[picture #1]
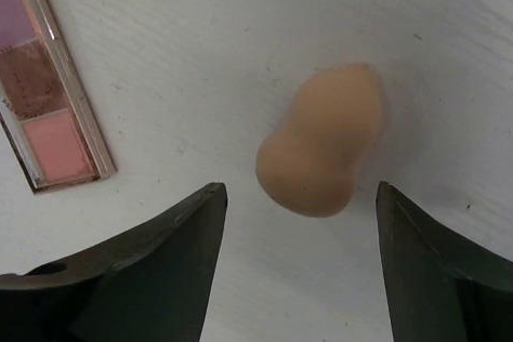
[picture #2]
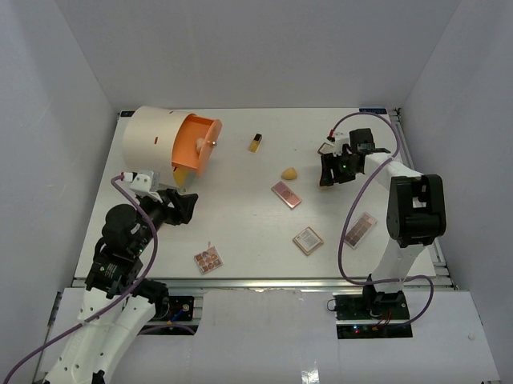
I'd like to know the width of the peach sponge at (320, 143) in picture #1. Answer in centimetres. ~3.1 centimeters
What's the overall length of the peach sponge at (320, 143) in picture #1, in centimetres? ~5.7 centimeters
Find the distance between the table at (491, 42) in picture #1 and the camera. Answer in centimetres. ~14.7 centimeters
